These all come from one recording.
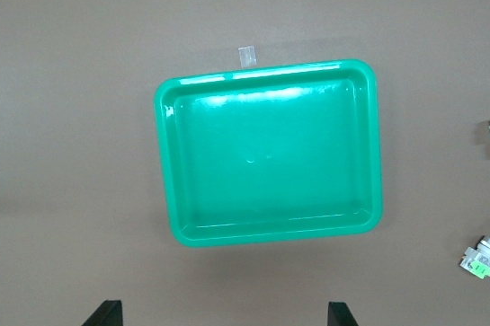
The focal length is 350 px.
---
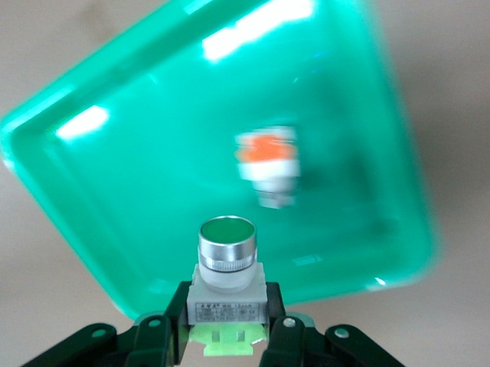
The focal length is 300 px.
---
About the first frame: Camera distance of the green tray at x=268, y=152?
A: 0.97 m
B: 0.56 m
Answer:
B
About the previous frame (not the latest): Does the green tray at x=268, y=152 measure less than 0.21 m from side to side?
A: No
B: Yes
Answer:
A
